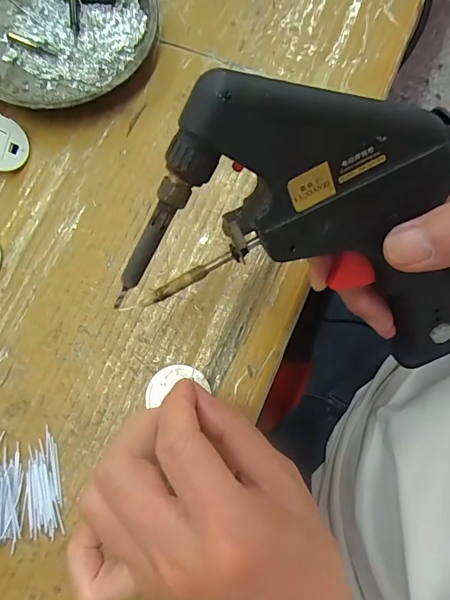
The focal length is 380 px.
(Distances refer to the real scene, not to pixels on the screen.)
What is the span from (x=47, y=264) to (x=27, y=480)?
0.133m

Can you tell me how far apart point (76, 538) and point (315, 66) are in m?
0.327

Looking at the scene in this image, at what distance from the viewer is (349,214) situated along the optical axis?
0.164 m

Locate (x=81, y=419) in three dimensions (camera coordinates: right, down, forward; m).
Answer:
(-0.088, 0.073, 0.227)

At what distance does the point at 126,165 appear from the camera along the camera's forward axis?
0.869 feet

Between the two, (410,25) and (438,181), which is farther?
(410,25)

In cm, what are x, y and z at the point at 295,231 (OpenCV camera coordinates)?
(2.9, -2.8, 16.2)

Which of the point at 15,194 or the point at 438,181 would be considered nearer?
the point at 438,181

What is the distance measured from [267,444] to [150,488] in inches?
2.47

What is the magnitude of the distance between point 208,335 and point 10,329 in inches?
4.99

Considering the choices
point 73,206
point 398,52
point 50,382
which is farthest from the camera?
point 398,52

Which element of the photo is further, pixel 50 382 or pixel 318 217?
pixel 50 382

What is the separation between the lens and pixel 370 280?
192 millimetres

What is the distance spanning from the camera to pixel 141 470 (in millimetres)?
162

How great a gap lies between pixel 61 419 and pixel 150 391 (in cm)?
5.8

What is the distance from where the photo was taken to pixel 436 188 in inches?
6.44

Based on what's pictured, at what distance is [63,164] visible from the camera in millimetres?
264

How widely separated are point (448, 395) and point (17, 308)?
0.300 metres

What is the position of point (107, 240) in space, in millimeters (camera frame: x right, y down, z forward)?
(-78, -39, 251)

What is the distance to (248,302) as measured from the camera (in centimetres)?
24.3

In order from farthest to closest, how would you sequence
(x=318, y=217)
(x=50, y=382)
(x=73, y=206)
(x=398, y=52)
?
(x=398, y=52), (x=73, y=206), (x=50, y=382), (x=318, y=217)

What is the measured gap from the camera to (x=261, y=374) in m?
0.235

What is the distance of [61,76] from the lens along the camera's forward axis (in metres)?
0.275
